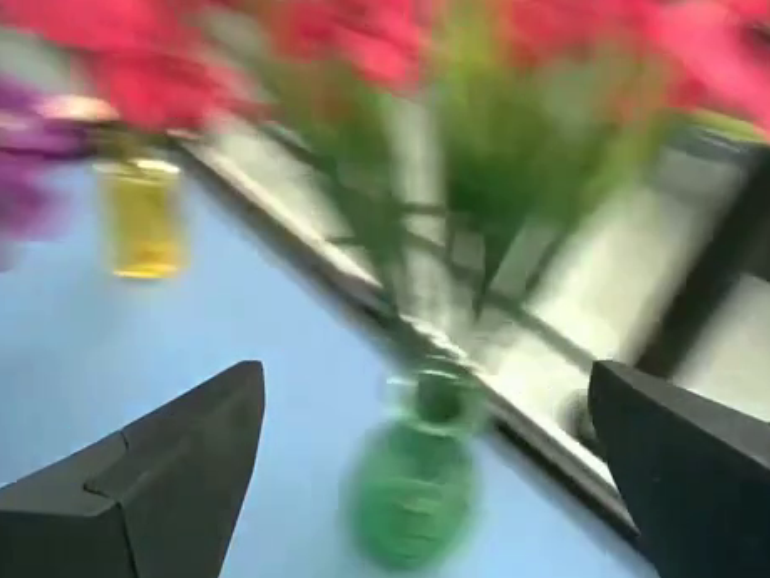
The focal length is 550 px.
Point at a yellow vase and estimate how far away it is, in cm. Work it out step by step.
Position in the image: (141, 176)
Endpoints: (107, 208), (177, 202)
Span in the image = sqrt((177 - 107)^2 + (208 - 202)^2) = 70 px
Real span: about 5.5 cm
Distance from the camera = focal length * real span / span in the image = 550 * 5.5 / 70 = 43.2 cm
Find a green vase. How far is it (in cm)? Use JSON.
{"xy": [412, 493], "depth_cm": 27.9}
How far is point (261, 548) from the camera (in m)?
0.330
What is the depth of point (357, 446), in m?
0.396
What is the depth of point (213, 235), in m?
0.565
